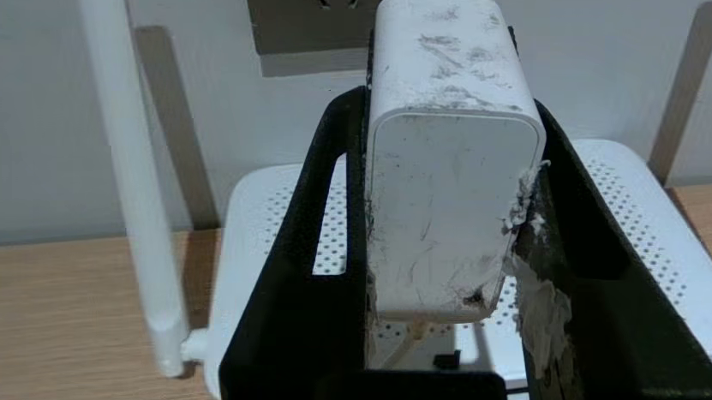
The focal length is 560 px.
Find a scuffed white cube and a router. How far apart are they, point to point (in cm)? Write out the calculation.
Scuffed white cube: at (450, 159), depth ~ 9.2 cm
Router: at (660, 219), depth ~ 25.1 cm
Offset across the image ~ 11.9 cm
Depth offset = 25.1 - 9.2 = 15.9 cm
Distance = sqrt(offset across the image**2 + depth offset**2) = sqrt(11.9**2 + 15.9**2) = 19.9 cm
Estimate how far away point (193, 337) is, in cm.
22.9
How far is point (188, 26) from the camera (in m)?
0.228
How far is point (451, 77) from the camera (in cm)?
9.4
